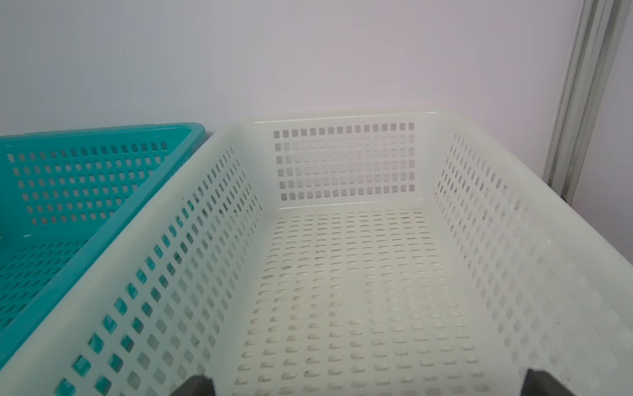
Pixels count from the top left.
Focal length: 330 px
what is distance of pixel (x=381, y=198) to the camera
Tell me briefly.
About 39.3 cm from the camera.
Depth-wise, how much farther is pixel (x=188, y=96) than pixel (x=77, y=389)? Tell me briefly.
25.4 cm farther.
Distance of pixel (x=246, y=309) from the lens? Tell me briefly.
Around 27.7 cm.
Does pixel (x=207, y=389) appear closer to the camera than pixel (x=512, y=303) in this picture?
yep
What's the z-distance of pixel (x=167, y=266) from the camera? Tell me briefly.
It's 22.0 cm away.
